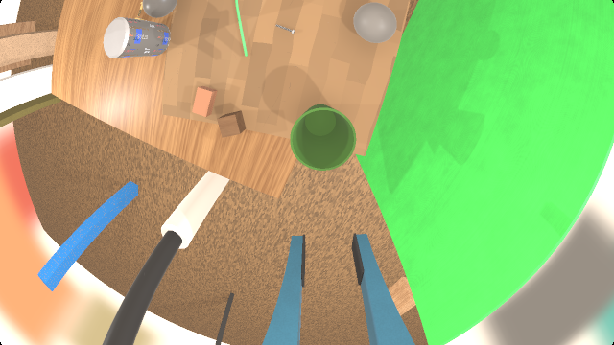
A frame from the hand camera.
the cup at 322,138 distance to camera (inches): 15
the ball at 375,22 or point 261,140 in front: ball at 375,22
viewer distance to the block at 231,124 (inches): 14
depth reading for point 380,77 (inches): 13
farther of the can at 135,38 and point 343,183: point 343,183
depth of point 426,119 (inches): 22
